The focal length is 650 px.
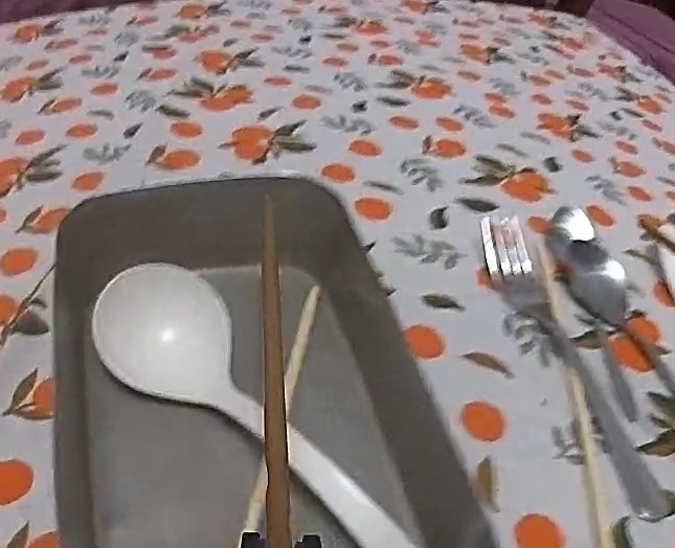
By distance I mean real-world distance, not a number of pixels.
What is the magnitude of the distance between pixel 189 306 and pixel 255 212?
57 millimetres

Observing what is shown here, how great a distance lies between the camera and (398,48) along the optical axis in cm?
57.7

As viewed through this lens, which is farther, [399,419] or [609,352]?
[609,352]

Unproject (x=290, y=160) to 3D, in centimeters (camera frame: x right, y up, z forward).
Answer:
(-2.9, 7.2, 40.4)

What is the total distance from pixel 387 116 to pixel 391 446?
0.285 meters

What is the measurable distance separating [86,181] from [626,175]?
382 mm

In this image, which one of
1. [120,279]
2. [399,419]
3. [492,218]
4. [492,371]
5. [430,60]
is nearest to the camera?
[399,419]

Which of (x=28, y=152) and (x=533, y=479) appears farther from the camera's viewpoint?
(x=28, y=152)

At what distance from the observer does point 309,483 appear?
22.1 cm

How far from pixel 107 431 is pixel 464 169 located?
0.939ft

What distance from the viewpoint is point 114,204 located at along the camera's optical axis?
0.272 m

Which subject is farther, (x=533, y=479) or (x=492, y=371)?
(x=492, y=371)

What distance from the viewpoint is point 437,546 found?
0.209 metres

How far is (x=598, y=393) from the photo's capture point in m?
0.289

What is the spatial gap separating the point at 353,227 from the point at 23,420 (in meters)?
0.160

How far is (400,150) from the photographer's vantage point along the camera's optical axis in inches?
16.95

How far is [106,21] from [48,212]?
13.13 inches

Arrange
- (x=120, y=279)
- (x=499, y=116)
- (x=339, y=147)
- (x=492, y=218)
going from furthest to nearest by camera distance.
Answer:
(x=499, y=116) → (x=339, y=147) → (x=492, y=218) → (x=120, y=279)

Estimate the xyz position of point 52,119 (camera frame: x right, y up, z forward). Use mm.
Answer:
(-201, 119, 426)

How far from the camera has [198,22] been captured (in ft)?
1.931

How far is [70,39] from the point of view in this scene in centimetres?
54.9

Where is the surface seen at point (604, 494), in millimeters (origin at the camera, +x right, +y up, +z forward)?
(116, -89, 246)

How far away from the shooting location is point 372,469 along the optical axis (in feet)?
0.795
